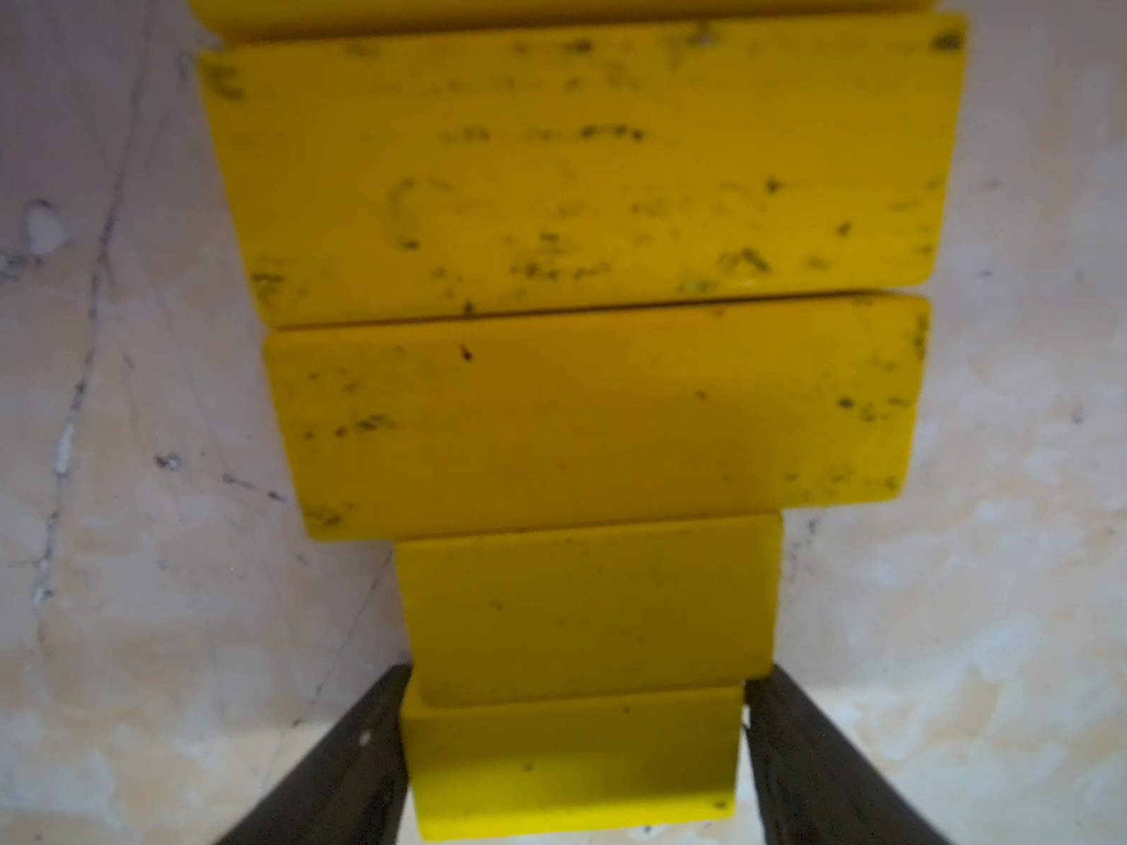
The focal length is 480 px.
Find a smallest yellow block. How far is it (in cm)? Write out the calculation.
Position in the image: (573, 761)
Edges: (404, 753), (735, 770)
Size in pixels = √((735 - 404)² + (770 - 753)²) = 331 px
Physical size ≈ 5.9 cm
Distance from the camera = focal length × physical size / size in pixels = 480 × 5.9 / 331 = 8.6 cm
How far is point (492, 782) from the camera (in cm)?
8.5
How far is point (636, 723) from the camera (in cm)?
8.3
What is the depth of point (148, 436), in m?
0.080
